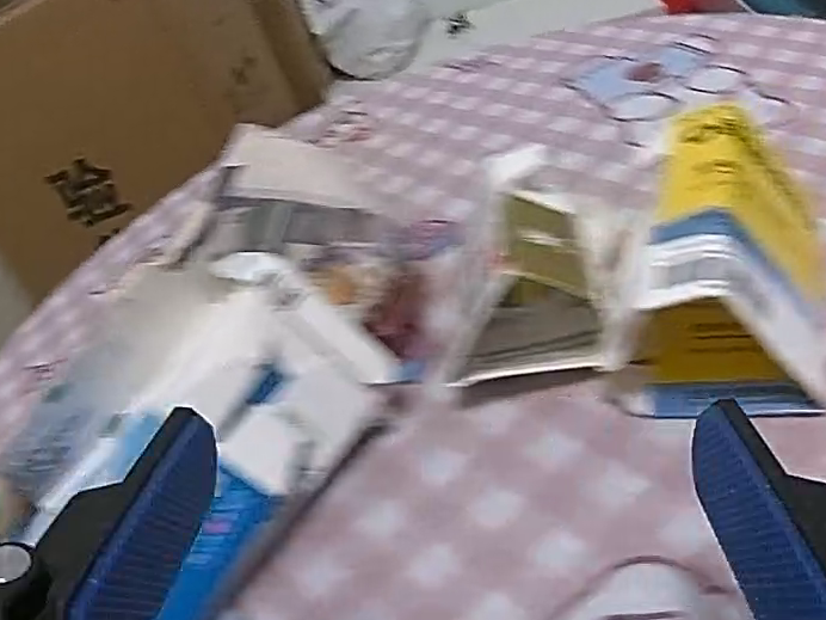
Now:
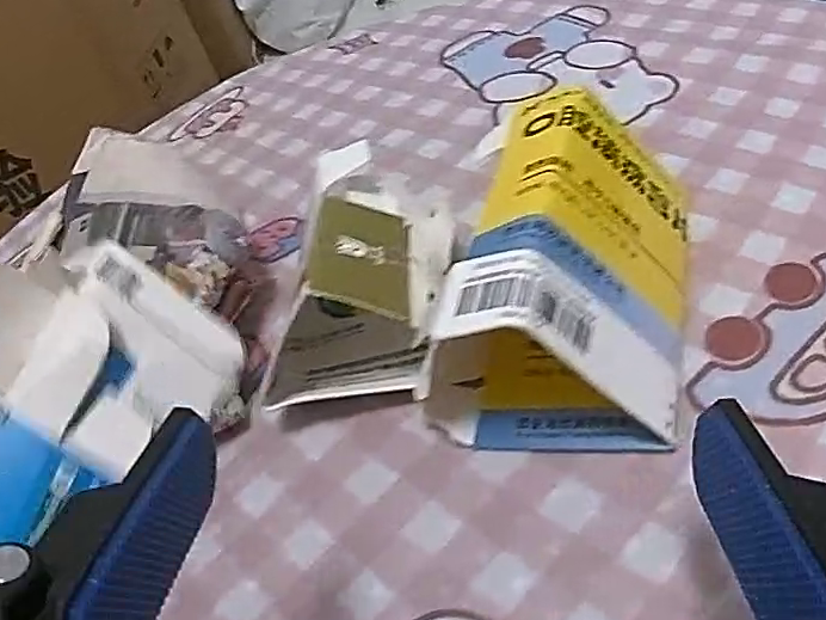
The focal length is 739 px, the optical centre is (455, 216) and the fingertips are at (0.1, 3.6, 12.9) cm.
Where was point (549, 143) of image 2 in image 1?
[716, 149]
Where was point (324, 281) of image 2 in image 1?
[525, 263]
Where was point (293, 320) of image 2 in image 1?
[488, 300]
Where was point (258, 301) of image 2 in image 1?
[413, 296]
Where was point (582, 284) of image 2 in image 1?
[758, 267]
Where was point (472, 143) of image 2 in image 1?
[609, 155]
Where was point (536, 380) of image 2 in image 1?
[702, 357]
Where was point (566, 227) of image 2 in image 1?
[743, 218]
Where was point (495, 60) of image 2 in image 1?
[617, 82]
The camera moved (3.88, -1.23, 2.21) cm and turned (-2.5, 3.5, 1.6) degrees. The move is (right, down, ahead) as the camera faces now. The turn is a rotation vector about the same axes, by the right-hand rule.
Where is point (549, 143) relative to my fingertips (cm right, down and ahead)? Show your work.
Match in image 1: (716, 149)
Lens distortion: too large to triangulate
Estimated depth ≈ 19.1 cm
Right of the camera = (x - centre x) * depth / focal length = (549 - 455) * 19.1 / 739 = 2.4 cm
Down from the camera = (y - centre y) * depth / focal length = (143 - 216) * 19.1 / 739 = -1.9 cm
From the fingertips = (right, down, depth) - fingertips = (2.4, -1.9, 19.1) - (0.1, 3.6, 12.9) = (2.3, -5.5, 6.2) cm
Between the fingers? no
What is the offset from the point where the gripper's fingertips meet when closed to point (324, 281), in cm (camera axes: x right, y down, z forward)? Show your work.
Match in image 1: (525, 263)
Lens distortion: small
With the camera's turn undone = (525, 263) rotated by (2.5, -3.5, -1.6) degrees = (480, 229)
Shift in x = 480 - 324 = 156 px
Pixels from centre = 480 - 455 = 25 px
Depth = (focal length * move right - pixels from centre * move ahead) / shift = (739 * 3.88 - 25 * 2.21) / 156 = (2867.32 - 55.25) / 156 = 2812.07 / 156 = 18.0 cm
Right of the camera = (x - centre x) * depth / focal length = (324 - 455) * 18.0 / 739 = -3.2 cm
Down from the camera = (y - centre y) * depth / focal length = (281 - 216) * 18.0 / 739 = 1.6 cm
From the fingertips = (right, down, depth) - fingertips = (-3.2, 1.6, 18.0) - (0.1, 3.6, 12.9) = (-3.3, -2.0, 5.1) cm
Between the fingers? no
